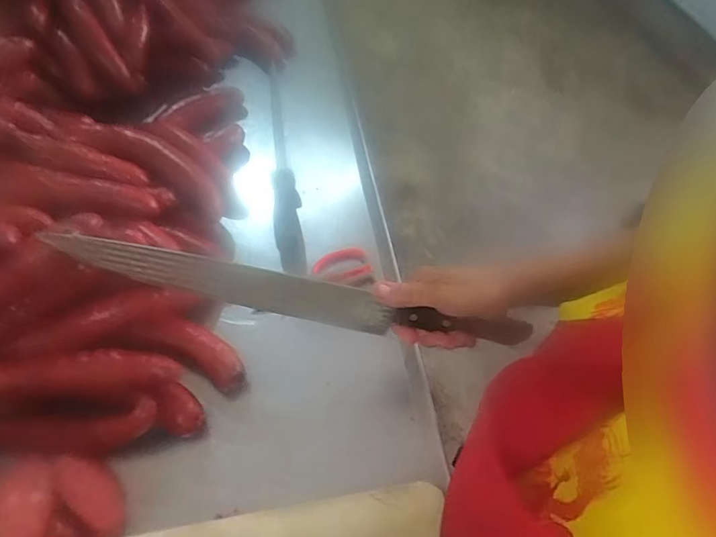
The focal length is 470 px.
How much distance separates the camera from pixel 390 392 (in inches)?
22.62

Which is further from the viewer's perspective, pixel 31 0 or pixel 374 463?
pixel 31 0

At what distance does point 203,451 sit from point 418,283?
27.1cm

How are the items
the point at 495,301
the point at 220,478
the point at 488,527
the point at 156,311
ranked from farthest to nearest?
the point at 156,311, the point at 220,478, the point at 495,301, the point at 488,527

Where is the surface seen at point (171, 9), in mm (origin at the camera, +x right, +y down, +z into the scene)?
(-314, -437, 790)

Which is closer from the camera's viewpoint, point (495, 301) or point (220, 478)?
point (495, 301)

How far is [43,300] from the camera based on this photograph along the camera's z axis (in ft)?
1.53

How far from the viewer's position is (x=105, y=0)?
0.68 meters

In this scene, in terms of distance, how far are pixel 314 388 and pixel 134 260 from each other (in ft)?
0.88

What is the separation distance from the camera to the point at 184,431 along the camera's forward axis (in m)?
0.45

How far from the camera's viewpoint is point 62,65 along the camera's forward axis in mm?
690

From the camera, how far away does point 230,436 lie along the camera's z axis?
0.48 meters

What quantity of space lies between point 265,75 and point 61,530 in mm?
694

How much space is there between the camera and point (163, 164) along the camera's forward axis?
0.61 meters

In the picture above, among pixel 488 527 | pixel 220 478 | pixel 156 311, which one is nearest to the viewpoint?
pixel 488 527

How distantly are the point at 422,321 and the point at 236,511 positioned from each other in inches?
9.65

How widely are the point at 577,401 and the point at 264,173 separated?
27.66 inches

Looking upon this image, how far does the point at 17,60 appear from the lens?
630mm

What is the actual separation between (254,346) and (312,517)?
0.674 ft

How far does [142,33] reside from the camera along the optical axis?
0.73 metres

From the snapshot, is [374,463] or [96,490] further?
[374,463]

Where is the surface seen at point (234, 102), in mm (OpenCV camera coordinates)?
(-200, -270, 761)

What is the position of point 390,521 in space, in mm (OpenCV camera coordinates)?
(28, 215, 399)
